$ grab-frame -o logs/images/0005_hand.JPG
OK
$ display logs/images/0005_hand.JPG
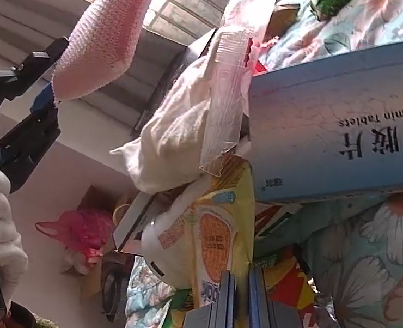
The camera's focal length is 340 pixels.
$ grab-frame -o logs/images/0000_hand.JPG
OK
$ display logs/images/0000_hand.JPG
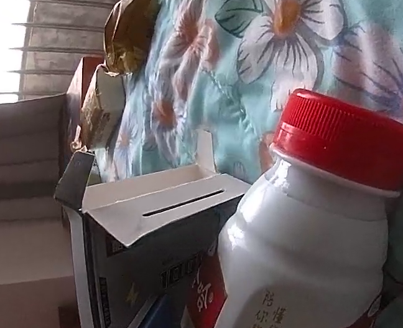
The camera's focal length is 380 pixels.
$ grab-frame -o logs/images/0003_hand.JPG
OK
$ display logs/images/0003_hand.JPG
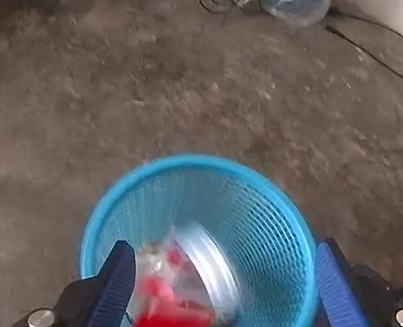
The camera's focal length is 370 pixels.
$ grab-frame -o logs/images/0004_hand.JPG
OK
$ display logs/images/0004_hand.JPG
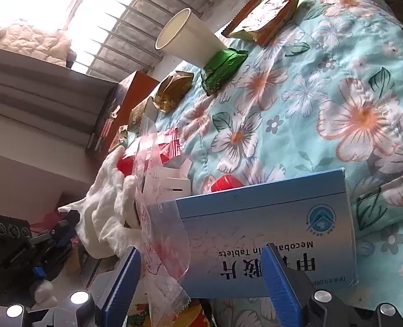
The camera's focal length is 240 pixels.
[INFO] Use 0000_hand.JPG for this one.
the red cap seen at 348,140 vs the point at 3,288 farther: point at 3,288
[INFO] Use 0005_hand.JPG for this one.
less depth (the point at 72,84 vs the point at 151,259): point at 72,84
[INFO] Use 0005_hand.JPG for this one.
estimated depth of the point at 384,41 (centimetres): 21.3
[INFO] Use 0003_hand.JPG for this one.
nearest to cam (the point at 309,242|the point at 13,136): point at 309,242
